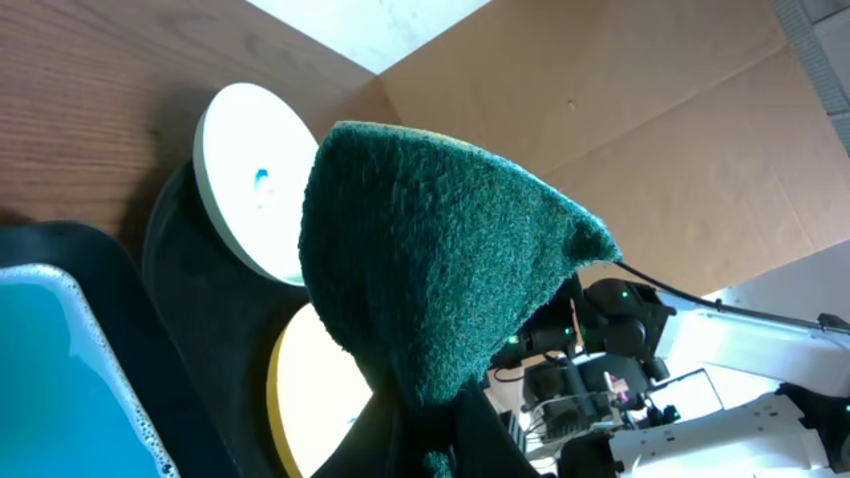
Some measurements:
How wide is the green sponge from the gripper's point of view?
1: 5cm
2: 10cm
1
How far back from the lens is the green sponge?
1: 17cm
2: 8cm
3: 36cm
2
